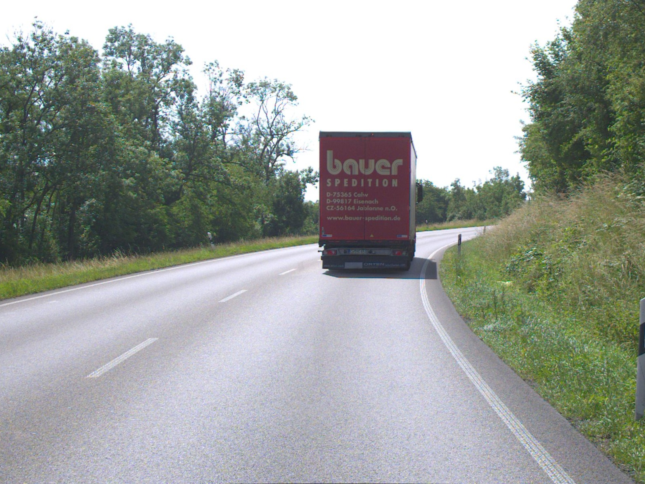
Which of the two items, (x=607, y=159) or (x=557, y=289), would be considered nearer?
(x=557, y=289)

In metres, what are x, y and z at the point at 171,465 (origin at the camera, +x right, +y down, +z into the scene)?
(-0.94, 1.39, 8.67)

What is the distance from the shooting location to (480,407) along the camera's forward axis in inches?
444

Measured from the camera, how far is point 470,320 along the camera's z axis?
21.1 meters

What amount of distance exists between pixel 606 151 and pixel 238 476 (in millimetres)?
34368

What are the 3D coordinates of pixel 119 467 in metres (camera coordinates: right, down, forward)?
(-1.26, 1.39, 8.58)

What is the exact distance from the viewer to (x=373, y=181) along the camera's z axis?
123 feet

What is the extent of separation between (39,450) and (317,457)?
1873 mm

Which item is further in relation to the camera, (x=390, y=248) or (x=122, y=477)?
(x=390, y=248)

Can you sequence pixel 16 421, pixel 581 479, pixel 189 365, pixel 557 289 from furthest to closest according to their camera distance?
pixel 557 289
pixel 189 365
pixel 16 421
pixel 581 479

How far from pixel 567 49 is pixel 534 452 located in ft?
125

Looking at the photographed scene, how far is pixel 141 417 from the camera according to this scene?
10.7 meters

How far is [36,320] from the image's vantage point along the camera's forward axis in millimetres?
20617

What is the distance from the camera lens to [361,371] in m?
14.0

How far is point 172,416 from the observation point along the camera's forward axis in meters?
10.7

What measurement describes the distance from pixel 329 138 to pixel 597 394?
25.9m

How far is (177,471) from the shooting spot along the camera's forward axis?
8.61 m

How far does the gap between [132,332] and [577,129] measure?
28.4 m

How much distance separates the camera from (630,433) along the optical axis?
9950 mm

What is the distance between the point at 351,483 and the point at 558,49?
39.3 metres

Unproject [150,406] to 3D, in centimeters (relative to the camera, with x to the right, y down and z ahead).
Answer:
(-140, 133, 1128)

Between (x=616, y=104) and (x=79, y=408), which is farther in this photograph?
(x=616, y=104)

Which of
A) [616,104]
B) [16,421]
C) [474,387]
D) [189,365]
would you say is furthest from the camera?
[616,104]
